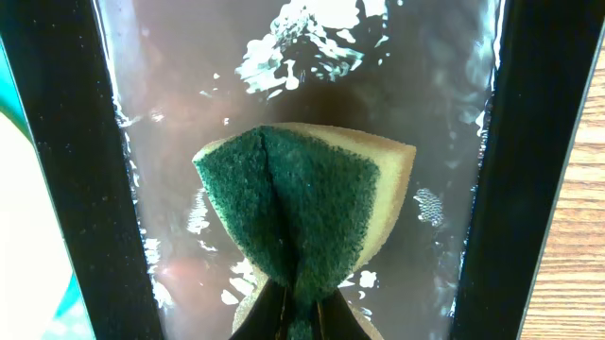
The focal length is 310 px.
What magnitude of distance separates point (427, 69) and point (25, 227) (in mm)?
226

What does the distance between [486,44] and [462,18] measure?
0.048 feet

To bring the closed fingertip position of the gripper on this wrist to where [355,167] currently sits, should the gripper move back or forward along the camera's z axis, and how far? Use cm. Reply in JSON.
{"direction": "back", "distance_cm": 2.4}

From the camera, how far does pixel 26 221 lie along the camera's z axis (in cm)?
17.0

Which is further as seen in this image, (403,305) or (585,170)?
(403,305)

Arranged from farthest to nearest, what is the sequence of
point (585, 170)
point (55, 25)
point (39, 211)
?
1. point (39, 211)
2. point (585, 170)
3. point (55, 25)

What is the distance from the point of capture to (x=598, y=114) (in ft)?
0.427

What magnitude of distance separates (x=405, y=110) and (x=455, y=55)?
2.9cm

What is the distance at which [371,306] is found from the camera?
17.1cm

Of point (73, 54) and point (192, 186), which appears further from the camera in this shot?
point (192, 186)

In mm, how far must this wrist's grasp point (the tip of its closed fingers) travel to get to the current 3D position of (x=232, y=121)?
81

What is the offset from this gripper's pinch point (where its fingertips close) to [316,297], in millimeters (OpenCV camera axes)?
(4, -4, -21)

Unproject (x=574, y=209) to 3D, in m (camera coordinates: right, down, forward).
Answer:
(0.130, 0.019, 0.144)

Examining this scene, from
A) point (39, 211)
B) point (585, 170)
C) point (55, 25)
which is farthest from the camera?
point (39, 211)

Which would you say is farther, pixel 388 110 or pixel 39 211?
pixel 39 211

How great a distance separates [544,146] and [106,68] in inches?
7.14

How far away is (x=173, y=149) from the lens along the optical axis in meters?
0.151

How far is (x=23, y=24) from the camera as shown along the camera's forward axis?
107 millimetres

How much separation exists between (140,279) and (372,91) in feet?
0.517

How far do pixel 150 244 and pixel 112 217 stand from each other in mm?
30

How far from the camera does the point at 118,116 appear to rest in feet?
0.482

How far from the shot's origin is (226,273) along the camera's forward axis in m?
0.172

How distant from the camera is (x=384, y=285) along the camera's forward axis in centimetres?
16.6

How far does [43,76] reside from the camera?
11.4 centimetres

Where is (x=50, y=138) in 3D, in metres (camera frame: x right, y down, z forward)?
(-0.096, -0.012, 0.117)

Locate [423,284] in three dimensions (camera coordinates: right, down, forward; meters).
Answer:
(0.066, 0.062, 0.163)

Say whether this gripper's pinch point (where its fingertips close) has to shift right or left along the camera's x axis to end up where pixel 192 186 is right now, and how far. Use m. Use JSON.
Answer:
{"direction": "left", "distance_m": 0.055}
